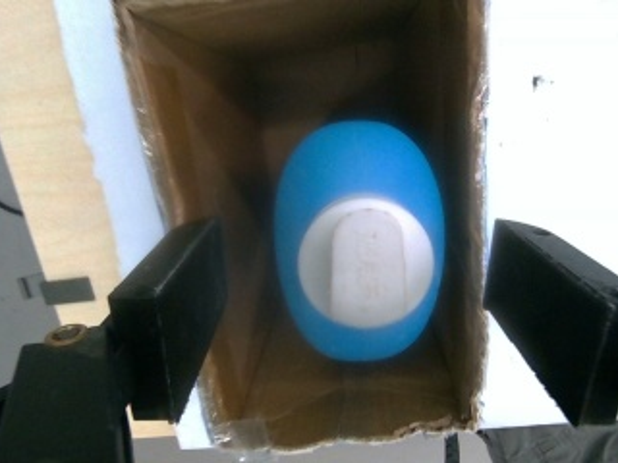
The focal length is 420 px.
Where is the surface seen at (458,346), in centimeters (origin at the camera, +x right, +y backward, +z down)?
(5.4, -15.0, 4.1)

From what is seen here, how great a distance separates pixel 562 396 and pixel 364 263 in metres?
0.06

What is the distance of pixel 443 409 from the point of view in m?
0.15

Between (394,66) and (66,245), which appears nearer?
(394,66)

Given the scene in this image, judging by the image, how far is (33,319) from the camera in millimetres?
1075

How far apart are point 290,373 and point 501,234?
0.413 ft

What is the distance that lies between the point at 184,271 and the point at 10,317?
1.26 m

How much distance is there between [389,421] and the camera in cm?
15.2

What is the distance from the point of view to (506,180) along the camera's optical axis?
0.902ft

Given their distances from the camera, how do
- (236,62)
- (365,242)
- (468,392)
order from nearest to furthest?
(365,242) < (468,392) < (236,62)

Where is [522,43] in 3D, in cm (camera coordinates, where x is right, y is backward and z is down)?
(13.1, -25.4, -11.5)

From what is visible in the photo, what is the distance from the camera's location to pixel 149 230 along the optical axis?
0.31 m

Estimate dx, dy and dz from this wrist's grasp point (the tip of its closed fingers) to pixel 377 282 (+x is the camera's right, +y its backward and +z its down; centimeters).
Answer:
(0.8, -0.7, 0.7)

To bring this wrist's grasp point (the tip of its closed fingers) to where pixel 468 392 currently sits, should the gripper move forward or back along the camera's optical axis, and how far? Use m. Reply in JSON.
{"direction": "forward", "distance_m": 0.029}

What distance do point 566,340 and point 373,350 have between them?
6.4 cm

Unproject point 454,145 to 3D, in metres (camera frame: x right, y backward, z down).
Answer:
(0.046, -0.133, -0.027)

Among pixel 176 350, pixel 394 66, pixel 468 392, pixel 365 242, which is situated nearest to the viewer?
pixel 176 350

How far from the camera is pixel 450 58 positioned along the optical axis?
130 millimetres

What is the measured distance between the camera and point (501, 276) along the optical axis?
9.8cm

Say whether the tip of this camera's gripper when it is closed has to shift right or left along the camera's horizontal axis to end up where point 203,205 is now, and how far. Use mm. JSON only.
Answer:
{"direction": "left", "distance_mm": 50}

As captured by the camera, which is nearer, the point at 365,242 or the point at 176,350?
the point at 176,350

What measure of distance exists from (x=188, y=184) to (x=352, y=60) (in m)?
0.17

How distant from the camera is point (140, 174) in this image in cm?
30.0

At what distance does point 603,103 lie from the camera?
0.846ft

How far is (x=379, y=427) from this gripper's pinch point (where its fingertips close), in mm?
75

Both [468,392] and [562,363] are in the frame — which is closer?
[562,363]

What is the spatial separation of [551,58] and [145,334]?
0.928 feet
